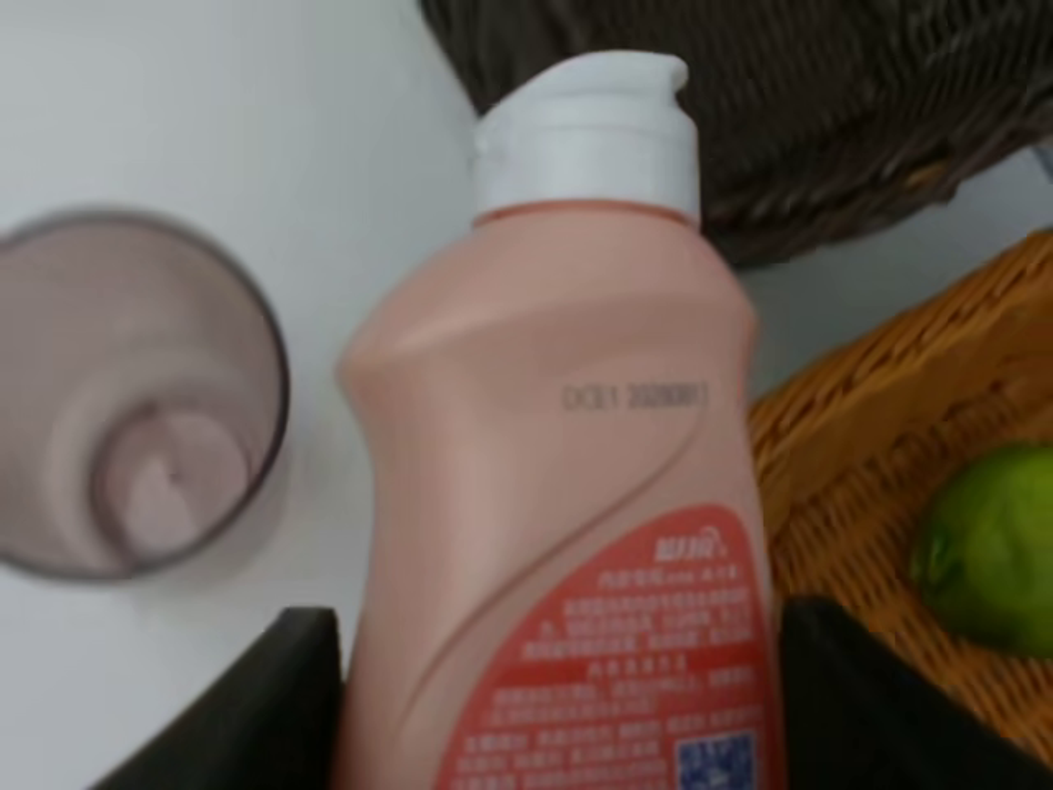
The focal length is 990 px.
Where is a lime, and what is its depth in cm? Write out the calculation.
Pixel: (988, 552)
Edges: (980, 458), (980, 644)
Apparent span = 644 − 458 = 186 px
True span ≈ 5.4 cm
Distance = focal length × true span / apparent span = 990 × 5.4 / 186 = 28.7 cm
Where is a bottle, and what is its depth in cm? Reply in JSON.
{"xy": [560, 496], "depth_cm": 9.7}
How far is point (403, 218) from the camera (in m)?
0.322
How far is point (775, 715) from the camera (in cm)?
10.6
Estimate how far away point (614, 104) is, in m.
0.106
